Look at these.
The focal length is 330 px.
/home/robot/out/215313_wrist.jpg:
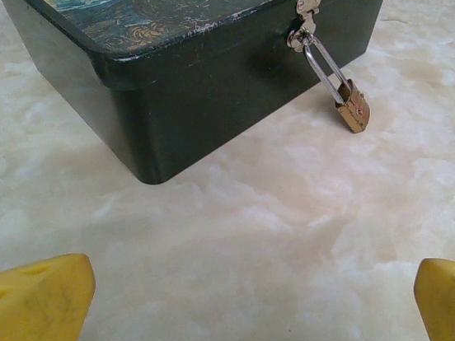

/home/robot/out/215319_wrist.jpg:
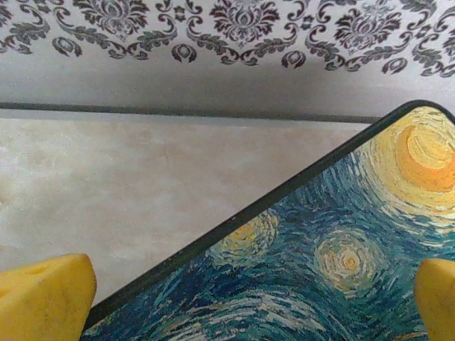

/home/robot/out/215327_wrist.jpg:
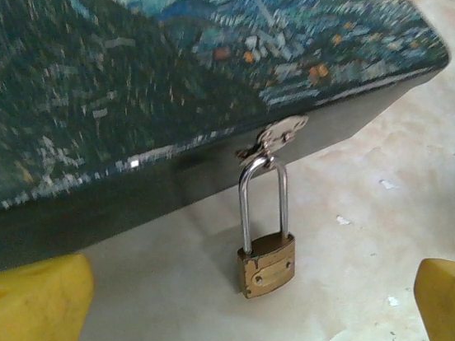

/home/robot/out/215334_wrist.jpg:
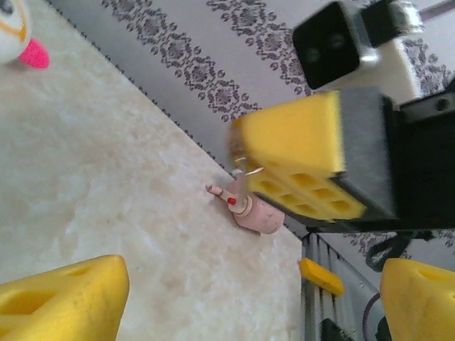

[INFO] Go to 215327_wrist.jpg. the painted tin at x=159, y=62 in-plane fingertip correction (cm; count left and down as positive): +3.1, -5.2
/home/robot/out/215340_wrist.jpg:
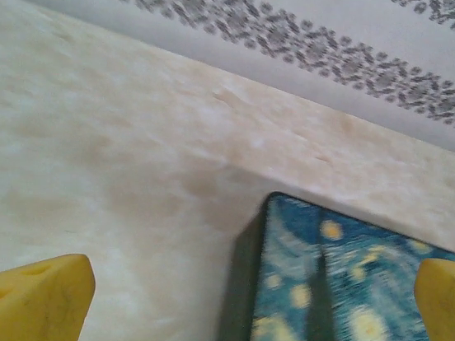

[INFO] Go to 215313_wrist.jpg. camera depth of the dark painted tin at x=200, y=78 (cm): 16.4
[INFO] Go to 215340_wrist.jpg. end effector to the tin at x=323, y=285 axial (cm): 9.8
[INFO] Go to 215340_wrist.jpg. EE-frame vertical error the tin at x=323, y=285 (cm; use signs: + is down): +11.3
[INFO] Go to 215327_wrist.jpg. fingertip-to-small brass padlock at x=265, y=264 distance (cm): 6.3
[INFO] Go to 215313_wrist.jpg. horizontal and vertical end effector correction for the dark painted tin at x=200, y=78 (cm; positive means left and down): +2.7, -3.5
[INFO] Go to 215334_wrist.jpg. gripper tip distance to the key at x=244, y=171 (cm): 4.6
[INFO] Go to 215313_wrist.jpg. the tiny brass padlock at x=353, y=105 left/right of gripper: right
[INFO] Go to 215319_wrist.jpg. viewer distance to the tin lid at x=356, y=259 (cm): 10.3
